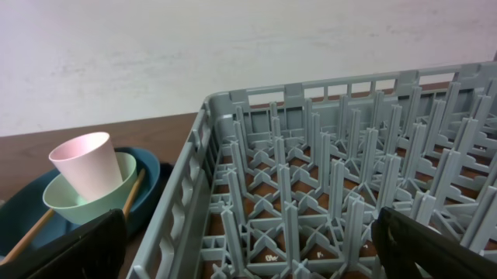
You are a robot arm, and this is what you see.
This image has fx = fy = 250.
<question>If a plan requires the cup to be left of the gripper in the camera view, is that requirement met?</question>
<answer>yes</answer>
<question>Starting from the middle of the photo, should the arm slide right or left to avoid the cup?</question>
<answer>right</answer>
